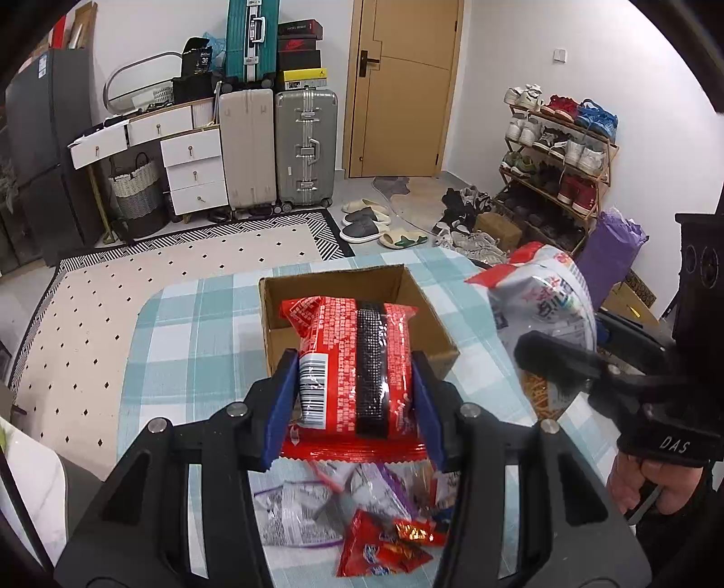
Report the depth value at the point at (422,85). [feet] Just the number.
7.3

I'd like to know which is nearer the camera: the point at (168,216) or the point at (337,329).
point at (337,329)

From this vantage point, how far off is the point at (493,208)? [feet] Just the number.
6.8

